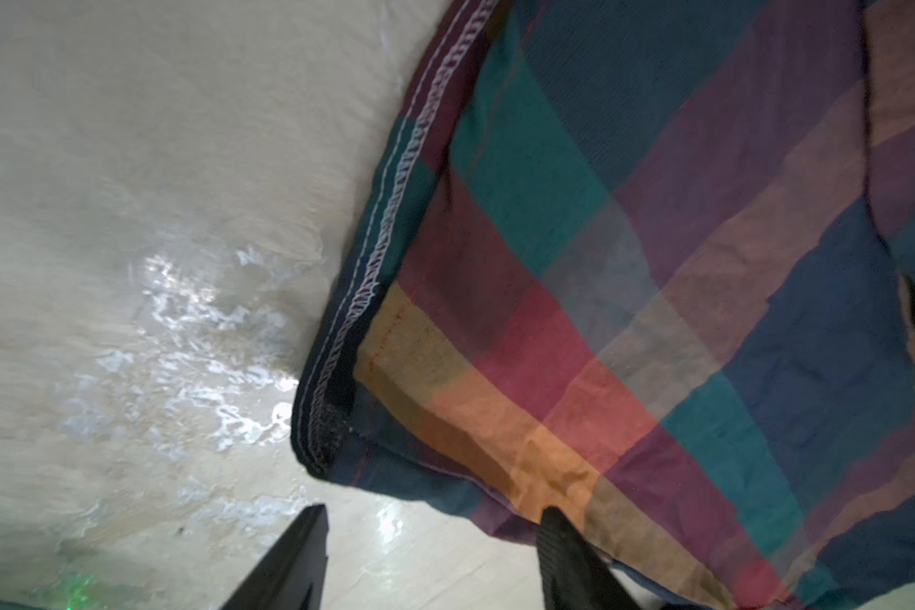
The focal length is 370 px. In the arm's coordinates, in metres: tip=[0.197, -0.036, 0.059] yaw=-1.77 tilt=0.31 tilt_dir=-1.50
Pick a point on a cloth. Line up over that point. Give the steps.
Cloth: at (651, 322)
Spot straight below the gripper: (395, 432)
Gap right in the image ≈ 0.111 m
Gap up in the image ≈ 0.022 m
Image right, in the arm's axes = (cos(yaw), sin(yaw)) = (cos(-1.77), sin(-1.77)) = (-0.198, -0.980)
Image up, in the arm's axes = (-sin(yaw), cos(yaw)) = (0.980, -0.198)
Move = gap right · image right + gap up · image up = 0.111 · (-0.198, -0.980) + 0.022 · (0.980, -0.198) = (0.000, -0.113) m
Goal = tip + move = (0.197, -0.036) + (0.000, -0.113) = (0.197, -0.149) m
Length of the move = √(0.000² + (-0.113)²) = 0.113 m
Lined up before the move (within 0.02 m)? 0.113 ≥ 0.02, so no
